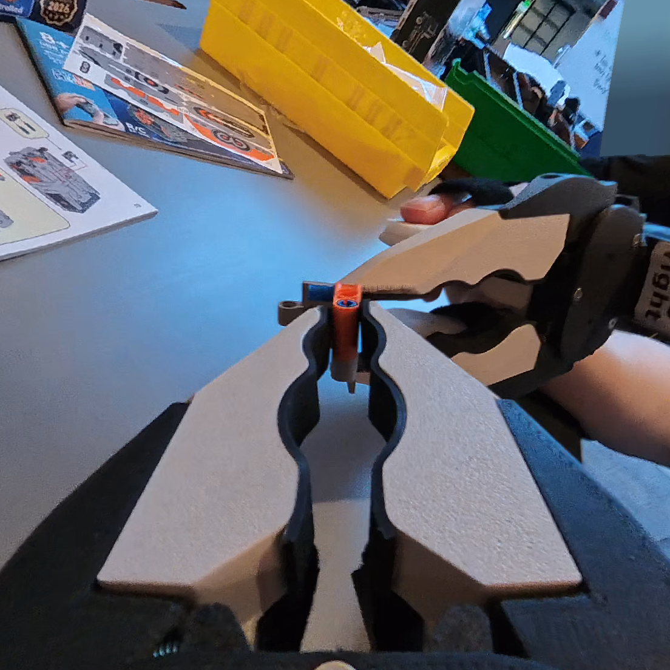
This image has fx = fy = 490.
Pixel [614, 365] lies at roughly 34.4 cm from the camera.
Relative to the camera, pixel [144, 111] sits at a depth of 37.2 cm.
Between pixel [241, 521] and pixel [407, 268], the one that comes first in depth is pixel [241, 521].
